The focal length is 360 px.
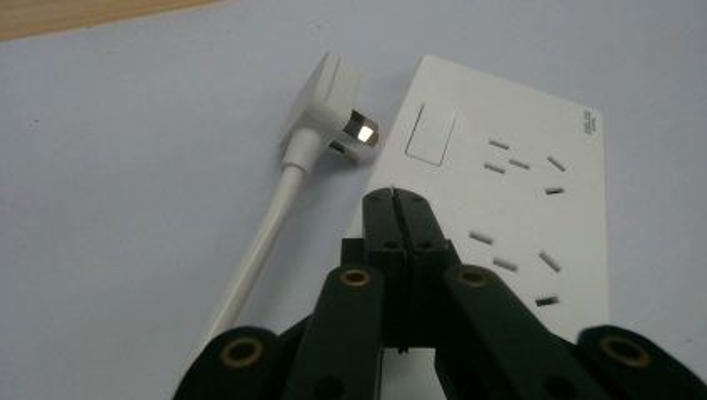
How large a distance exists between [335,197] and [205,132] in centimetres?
6.6

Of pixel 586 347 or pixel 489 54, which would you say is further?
pixel 489 54

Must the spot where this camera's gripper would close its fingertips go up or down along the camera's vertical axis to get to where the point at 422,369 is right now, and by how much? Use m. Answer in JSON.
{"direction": "down", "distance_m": 0.032}

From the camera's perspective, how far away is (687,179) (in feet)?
0.587

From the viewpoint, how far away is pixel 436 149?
137 millimetres

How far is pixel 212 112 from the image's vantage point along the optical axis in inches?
6.56

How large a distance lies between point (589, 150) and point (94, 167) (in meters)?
0.201

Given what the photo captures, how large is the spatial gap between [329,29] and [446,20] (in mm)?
76

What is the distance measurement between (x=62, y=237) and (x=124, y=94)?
0.240ft

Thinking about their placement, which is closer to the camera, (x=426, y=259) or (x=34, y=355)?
(x=426, y=259)

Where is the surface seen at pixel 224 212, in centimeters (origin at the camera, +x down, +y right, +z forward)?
(0.5, -5.0, 14.1)

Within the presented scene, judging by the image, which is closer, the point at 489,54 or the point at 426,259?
the point at 426,259

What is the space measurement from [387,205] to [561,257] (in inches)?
2.59

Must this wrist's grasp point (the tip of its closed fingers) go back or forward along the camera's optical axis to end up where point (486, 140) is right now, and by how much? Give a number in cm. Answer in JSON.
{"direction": "forward", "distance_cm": 2.9}

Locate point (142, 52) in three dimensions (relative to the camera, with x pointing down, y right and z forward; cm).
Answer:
(-7.5, -10.7, 18.2)

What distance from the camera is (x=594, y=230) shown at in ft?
0.412

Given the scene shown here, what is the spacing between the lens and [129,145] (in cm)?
15.2

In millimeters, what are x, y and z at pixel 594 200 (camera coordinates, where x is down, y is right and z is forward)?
(0, 89, 133)

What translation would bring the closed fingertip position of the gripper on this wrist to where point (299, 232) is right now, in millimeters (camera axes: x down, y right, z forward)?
(5, -31, 27)

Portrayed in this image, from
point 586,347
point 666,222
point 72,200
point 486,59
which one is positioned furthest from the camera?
point 486,59

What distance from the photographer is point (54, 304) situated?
117 mm

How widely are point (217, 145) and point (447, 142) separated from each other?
97mm

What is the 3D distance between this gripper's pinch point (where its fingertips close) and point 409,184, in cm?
2.1

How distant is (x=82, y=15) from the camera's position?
0.733 ft

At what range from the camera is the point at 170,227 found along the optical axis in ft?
0.444

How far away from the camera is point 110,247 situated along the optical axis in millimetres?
129

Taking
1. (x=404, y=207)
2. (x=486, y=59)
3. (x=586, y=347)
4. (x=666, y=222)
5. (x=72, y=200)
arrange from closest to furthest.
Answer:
1. (x=586, y=347)
2. (x=404, y=207)
3. (x=72, y=200)
4. (x=666, y=222)
5. (x=486, y=59)
